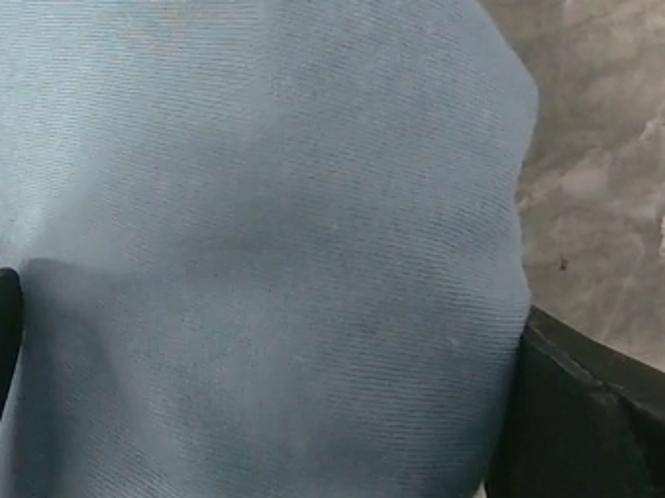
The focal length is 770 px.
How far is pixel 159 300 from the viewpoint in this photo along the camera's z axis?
0.398ft

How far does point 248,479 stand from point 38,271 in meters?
0.052

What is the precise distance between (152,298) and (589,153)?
92mm

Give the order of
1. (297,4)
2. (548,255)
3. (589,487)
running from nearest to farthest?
(589,487), (297,4), (548,255)

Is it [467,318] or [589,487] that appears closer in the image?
[589,487]

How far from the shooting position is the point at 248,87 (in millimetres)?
117

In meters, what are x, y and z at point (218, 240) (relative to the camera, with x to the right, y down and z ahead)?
(-0.018, -0.001, 0.119)

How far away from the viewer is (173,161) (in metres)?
0.120

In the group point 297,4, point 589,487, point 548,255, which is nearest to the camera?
point 589,487

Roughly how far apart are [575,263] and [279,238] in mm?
77

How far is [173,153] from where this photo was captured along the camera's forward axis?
121mm

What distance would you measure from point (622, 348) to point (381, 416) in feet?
0.251

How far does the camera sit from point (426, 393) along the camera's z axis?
0.117 meters

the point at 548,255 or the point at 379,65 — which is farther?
the point at 548,255

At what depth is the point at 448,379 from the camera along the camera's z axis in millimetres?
118

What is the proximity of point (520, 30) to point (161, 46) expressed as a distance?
0.239 feet

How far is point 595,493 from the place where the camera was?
0.089m

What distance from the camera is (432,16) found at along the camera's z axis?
0.388 ft

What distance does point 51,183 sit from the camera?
0.133 m

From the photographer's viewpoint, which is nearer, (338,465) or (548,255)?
(338,465)

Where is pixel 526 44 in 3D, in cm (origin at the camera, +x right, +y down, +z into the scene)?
(3.8, -4.1, 15.4)

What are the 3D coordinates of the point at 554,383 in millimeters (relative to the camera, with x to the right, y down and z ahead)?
(28, 17, 101)
